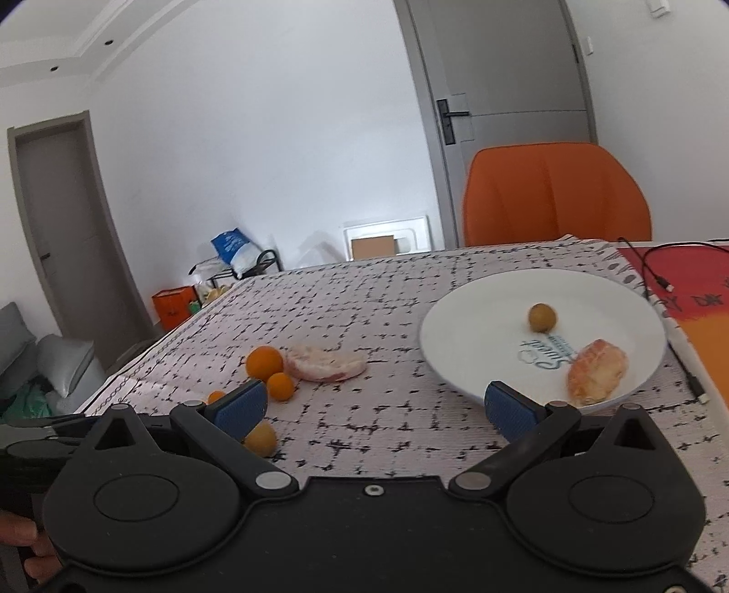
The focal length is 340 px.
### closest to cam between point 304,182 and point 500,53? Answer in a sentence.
Point 500,53 is nearer.

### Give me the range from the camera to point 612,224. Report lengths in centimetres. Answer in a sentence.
That's 64cm.

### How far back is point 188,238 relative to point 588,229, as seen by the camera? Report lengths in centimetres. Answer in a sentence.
My estimate is 147cm.

